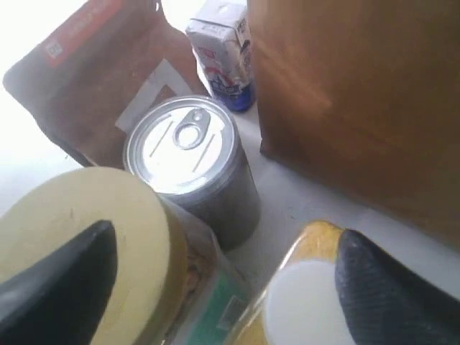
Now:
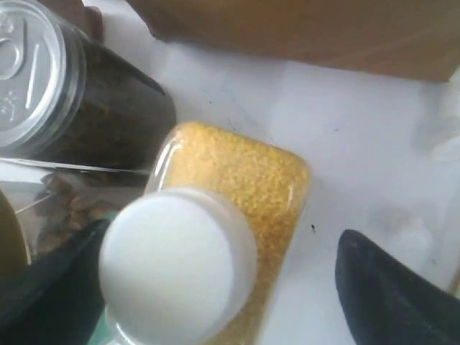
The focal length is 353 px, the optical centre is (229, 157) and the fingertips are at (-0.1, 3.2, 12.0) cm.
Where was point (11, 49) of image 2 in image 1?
[195, 130]
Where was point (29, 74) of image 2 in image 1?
[201, 151]
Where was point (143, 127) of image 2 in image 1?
[242, 217]
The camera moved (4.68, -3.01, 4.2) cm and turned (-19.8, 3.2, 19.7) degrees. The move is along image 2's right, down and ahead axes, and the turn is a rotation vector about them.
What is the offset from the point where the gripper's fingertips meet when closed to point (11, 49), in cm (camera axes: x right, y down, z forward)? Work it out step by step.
Match in image 1: (195, 130)
Lens distortion: small
Corrected for the turn = (195, 130) rotated by (19.8, -3.2, -19.7) degrees = (141, 19)
Disparity in x = 141 - 11 = 130 px
Pixels from centre = 141 - 229 = -88 px
Depth = (focal length × move right - pixels from centre × move ahead) / disparity = (353 × 4.68 - (-88) × 4.2) / 130 = (1652.04 - (-369.6)) / 130 = 2021.64 / 130 = 15.6 cm
Right of the camera ≈ -9.5 cm
Down from the camera ≈ -4.7 cm
From the fingertips = (right, down, depth) - fingertips = (-9.5, -4.7, 15.6) - (-0.1, 3.2, 12.0) = (-9.4, -7.9, 3.6) cm
Between the fingers? no
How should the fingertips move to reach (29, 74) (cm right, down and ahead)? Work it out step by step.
Match in image 1: (201, 151)
Lens distortion: small
Corrected for the turn = (201, 151) rotated by (19.8, -3.2, -19.7) degrees = (157, 40)
Disparity in x = 157 - 29 = 128 px
Pixels from centre = 157 - 229 = -72 px
Depth = (focal length × move right - pixels from centre × move ahead) / disparity = (353 × 4.68 - (-72) × 4.2) / 128 = (1652.04 - (-302.4)) / 128 = 1954.44 / 128 = 15.3 cm
Right of the camera = (x - centre x) × depth / focal length = (29 - 229) × 15.3 / 353 = -8.7 cm
Down from the camera = (y - centre y) × depth / focal length = (74 - 157) × 15.3 / 353 = -3.6 cm
From the fingertips = (right, down, depth) - fingertips = (-8.7, -3.6, 15.3) - (-0.1, 3.2, 12.0) = (-8.6, -6.8, 3.3) cm
Between the fingers? no
